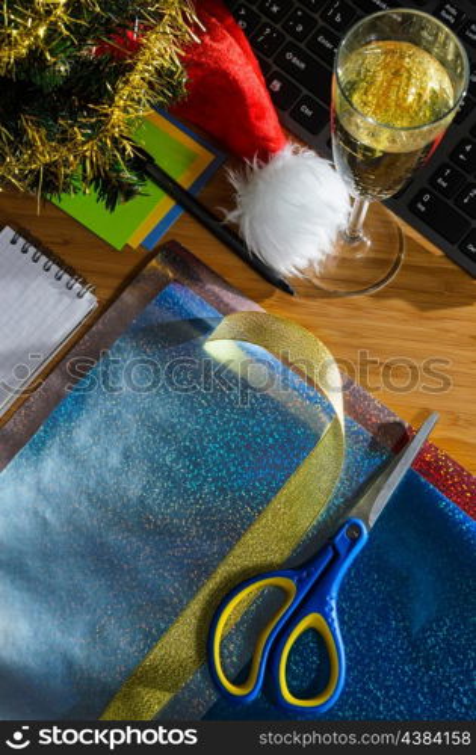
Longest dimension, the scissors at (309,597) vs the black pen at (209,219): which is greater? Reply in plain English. In actual size, the bigger of the black pen at (209,219) and the scissors at (309,597) is the scissors.
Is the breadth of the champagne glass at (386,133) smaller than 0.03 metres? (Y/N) N.
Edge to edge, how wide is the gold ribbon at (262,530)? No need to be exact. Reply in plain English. The gold ribbon at (262,530) is approximately 0.03 metres in width.
